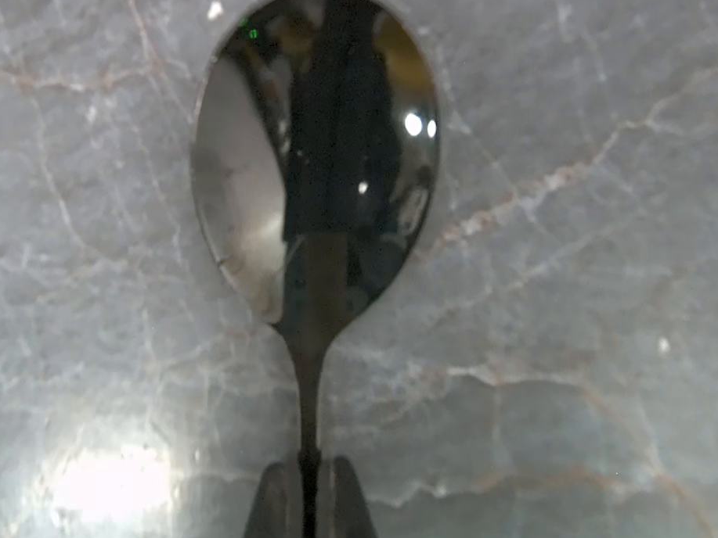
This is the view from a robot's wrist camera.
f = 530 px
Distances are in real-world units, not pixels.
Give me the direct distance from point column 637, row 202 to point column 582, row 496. 5.2 cm.
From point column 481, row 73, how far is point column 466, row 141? 1.1 cm.
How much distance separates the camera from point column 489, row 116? 9.3 cm.
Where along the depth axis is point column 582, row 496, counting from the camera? 10.9 cm.
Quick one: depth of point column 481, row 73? 9.1 cm.
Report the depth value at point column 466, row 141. 9.4 cm.
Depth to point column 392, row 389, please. 10.3 cm.
